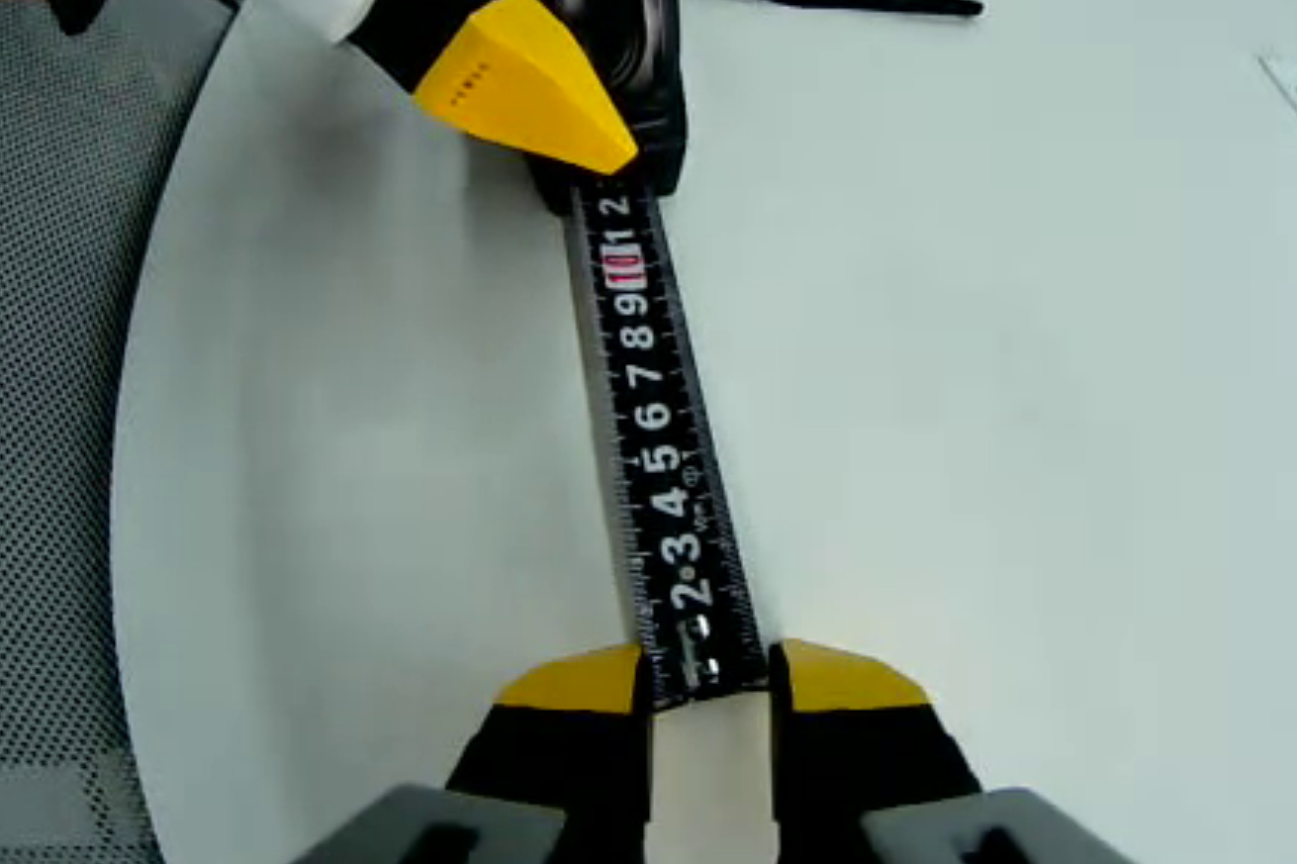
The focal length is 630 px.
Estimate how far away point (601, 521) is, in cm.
13.6
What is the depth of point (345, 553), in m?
0.129
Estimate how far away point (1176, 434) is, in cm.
14.7
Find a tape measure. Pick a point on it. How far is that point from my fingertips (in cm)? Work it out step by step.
Where the fingertips would meet: pixel (736, 635), depth ≈ 12.5 cm
Tape measure: pixel (684, 574), depth ≈ 11.9 cm
Ahead = object depth − fingertip depth = 11.9 − 12.5 = -0.6 cm
Right of the fingertips ≈ -1.1 cm
Down from the fingertips ≈ -1.7 cm
Total distance = √(ahead² + right² + down²) = √((-0.6)² + (-1.1)² + (-1.7)²) = 2.1 cm
